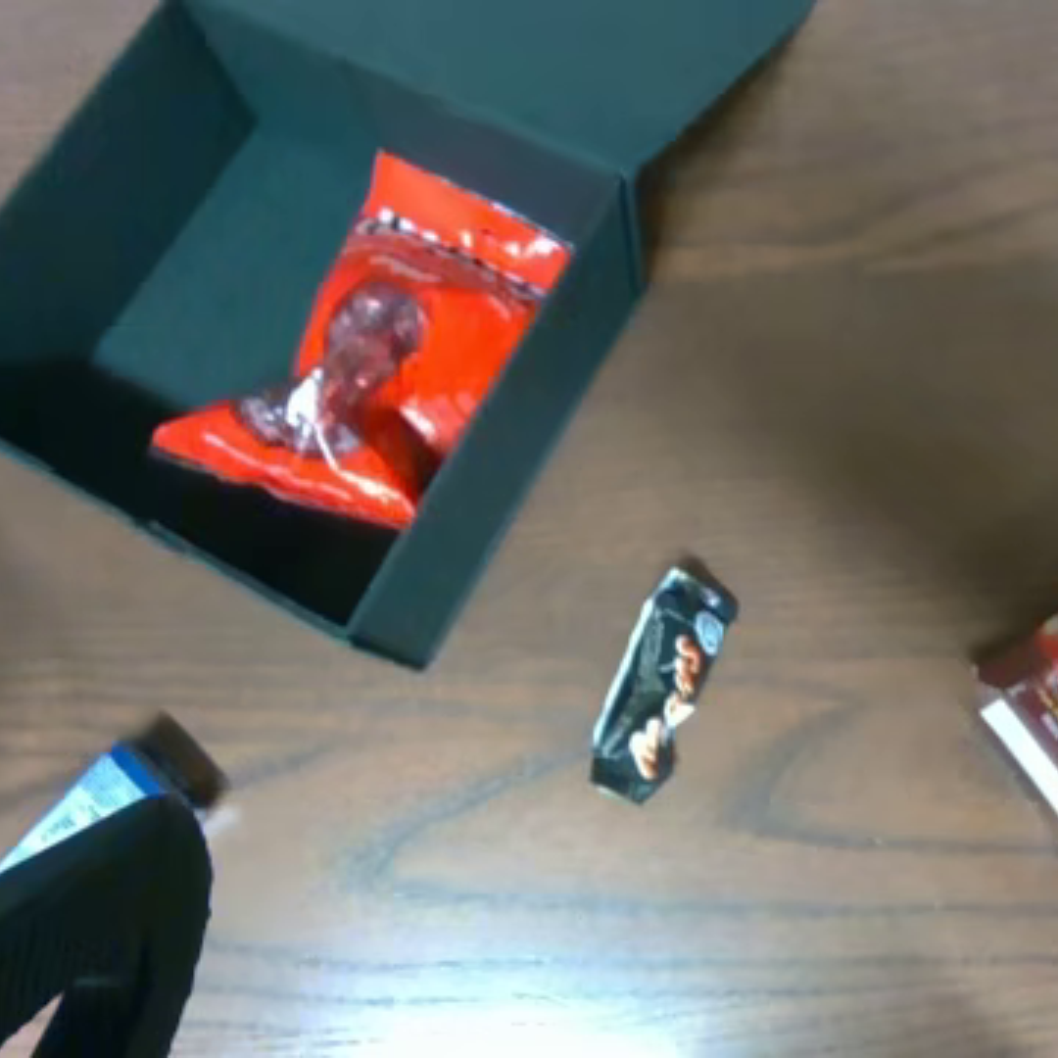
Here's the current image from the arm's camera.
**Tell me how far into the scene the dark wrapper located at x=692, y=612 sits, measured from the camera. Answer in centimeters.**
34.7 cm

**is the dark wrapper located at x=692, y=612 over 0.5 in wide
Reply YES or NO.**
YES

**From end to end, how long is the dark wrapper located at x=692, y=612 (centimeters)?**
8.1 cm

